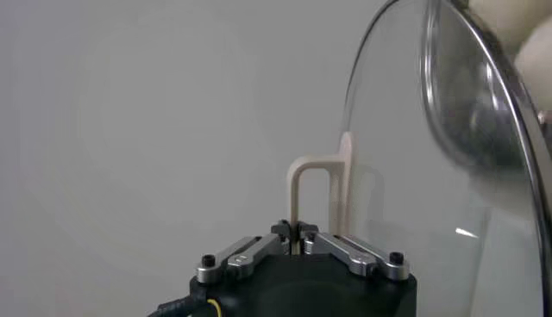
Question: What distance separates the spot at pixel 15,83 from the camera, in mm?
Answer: 574 mm.

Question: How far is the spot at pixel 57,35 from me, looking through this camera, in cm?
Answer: Approximately 54.9 cm.

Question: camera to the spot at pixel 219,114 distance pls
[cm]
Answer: It's roughly 54.2 cm from the lens.

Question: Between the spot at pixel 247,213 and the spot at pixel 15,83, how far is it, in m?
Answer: Straight line: 0.543 m.

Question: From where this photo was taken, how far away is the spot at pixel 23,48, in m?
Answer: I'd estimate 0.560 m.

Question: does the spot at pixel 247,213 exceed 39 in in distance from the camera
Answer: No.

